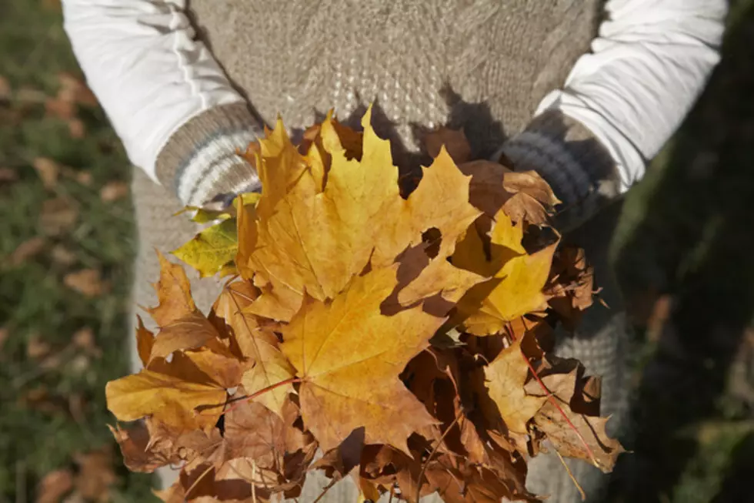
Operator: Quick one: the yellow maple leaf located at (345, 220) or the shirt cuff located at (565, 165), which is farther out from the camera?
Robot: The shirt cuff is the farther one.
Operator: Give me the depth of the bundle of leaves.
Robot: Its depth is about 66.5 cm.
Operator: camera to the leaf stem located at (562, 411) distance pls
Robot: Looks like 70.6 cm.
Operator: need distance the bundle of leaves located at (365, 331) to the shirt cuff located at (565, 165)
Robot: Best guess: 24.8 cm.
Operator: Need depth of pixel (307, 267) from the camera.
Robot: Estimated at 69.0 cm.
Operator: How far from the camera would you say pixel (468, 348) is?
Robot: About 72.6 cm from the camera.
